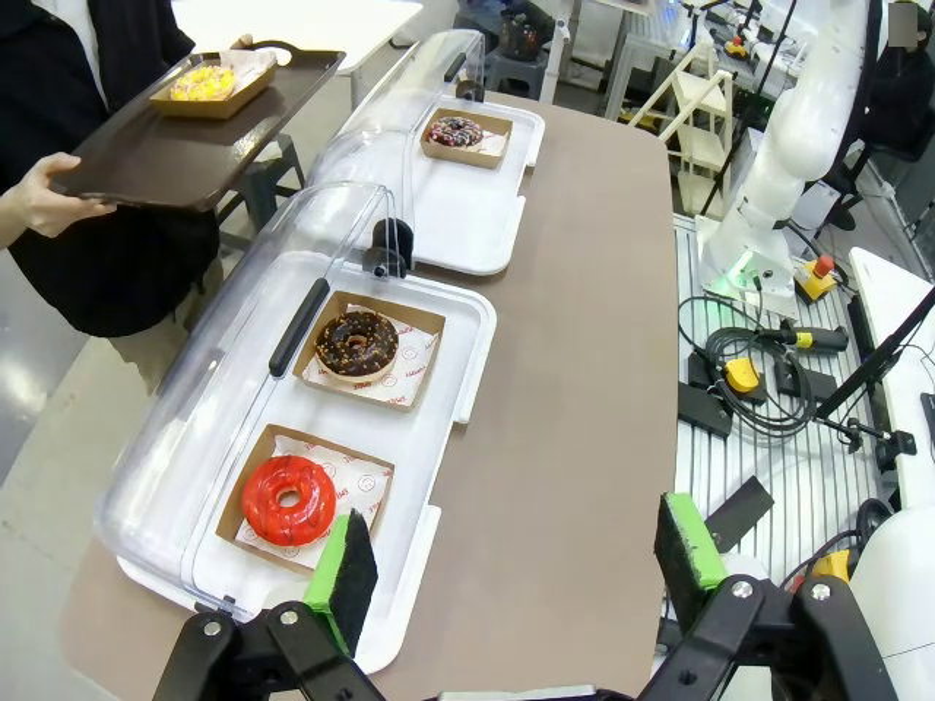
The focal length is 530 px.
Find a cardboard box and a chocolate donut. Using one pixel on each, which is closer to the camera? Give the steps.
Cardboard box: pixel (494, 124), depth ≈ 90.8 cm
Chocolate donut: pixel (358, 343), depth ≈ 59.2 cm
Compare the depths: 59.2 < 90.8
Answer: chocolate donut
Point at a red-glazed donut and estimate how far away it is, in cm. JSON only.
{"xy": [303, 522], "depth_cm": 45.9}
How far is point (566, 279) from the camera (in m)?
0.724
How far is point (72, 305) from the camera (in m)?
0.638
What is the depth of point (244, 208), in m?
1.955
